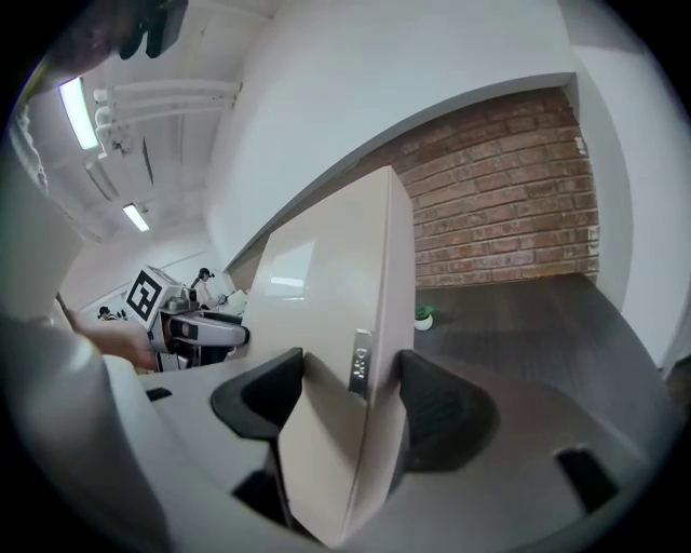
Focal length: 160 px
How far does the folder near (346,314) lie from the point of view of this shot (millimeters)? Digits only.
98
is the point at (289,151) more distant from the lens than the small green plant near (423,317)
yes
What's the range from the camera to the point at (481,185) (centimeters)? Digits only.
44.9
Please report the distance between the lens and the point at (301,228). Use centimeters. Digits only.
15.5
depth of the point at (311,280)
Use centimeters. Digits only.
12.2
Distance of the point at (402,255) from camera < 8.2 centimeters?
no
